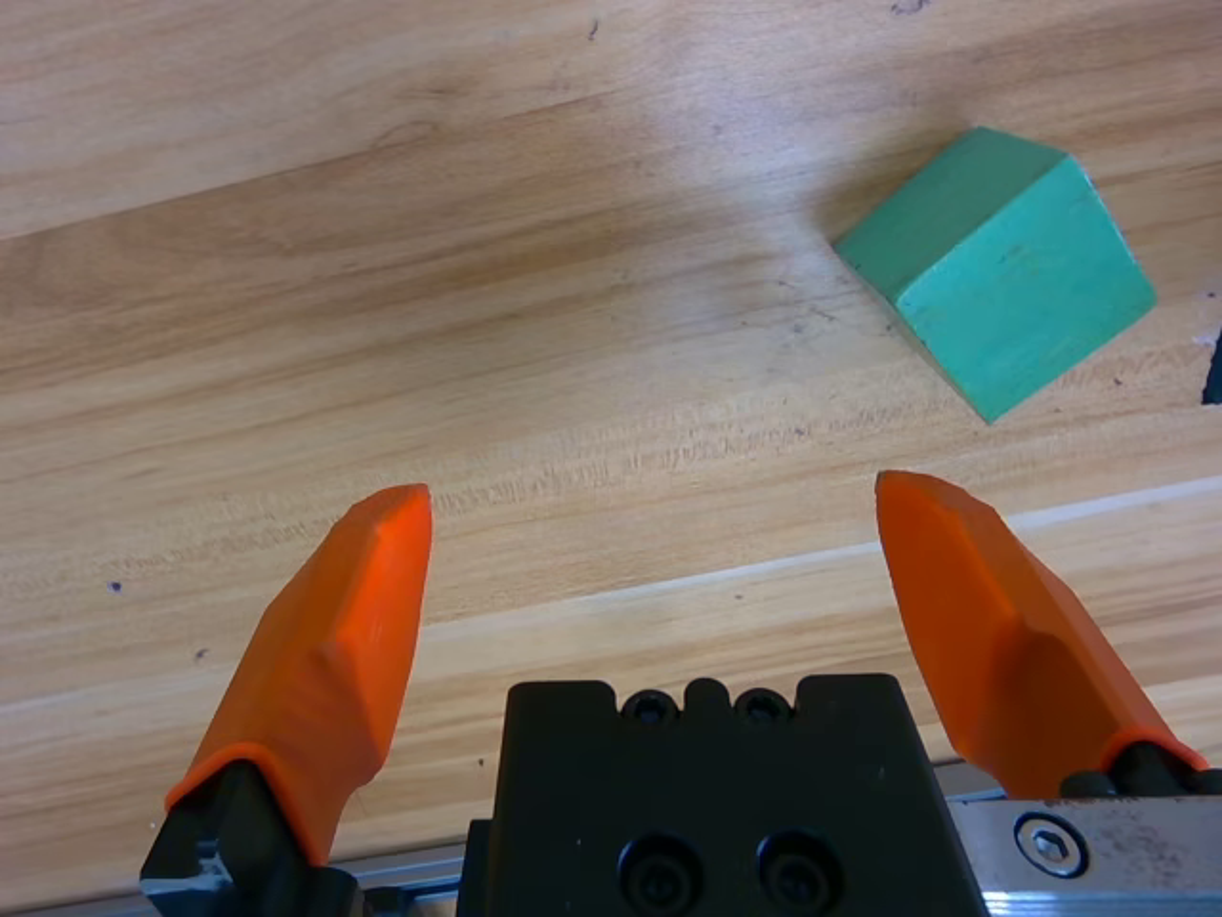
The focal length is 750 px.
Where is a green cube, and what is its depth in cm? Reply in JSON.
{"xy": [997, 268], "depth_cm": 14.6}
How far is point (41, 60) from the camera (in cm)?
15.7
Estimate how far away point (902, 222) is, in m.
0.165
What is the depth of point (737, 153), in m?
0.172
